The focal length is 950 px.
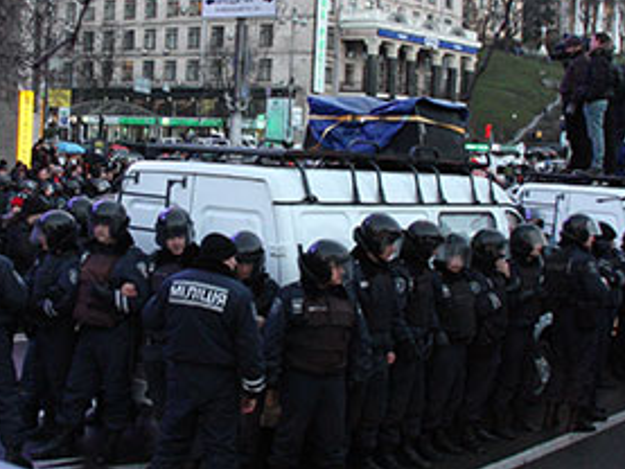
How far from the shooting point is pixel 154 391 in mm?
6859

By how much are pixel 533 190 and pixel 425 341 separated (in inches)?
226

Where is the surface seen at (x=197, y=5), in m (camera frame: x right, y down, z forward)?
(-9.44, -18.84, 76.89)

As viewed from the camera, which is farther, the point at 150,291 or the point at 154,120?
the point at 154,120

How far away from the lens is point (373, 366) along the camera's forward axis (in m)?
7.06

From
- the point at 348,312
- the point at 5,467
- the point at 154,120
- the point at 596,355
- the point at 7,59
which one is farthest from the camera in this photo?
the point at 154,120

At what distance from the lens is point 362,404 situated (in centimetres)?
726

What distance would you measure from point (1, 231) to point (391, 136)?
489cm

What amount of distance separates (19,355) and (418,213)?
4.88m

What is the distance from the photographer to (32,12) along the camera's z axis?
62.9ft

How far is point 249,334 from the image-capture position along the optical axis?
5934 millimetres

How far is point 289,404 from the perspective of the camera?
6.59 m

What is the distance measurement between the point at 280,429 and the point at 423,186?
10.5 feet

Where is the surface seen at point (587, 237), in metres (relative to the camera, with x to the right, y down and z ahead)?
(2.53, 0.02, 9.19)

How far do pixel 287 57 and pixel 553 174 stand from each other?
62.7 meters

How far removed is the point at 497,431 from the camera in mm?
8826

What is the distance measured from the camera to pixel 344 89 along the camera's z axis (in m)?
78.1

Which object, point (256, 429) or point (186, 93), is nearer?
point (256, 429)

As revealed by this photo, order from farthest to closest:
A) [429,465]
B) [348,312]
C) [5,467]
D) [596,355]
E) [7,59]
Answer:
[7,59], [596,355], [429,465], [348,312], [5,467]

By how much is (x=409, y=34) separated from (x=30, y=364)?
235 ft

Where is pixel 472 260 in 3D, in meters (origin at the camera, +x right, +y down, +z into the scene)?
(1.39, 0.22, 8.57)

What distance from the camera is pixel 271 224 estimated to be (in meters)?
7.17

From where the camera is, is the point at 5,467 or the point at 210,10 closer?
the point at 5,467
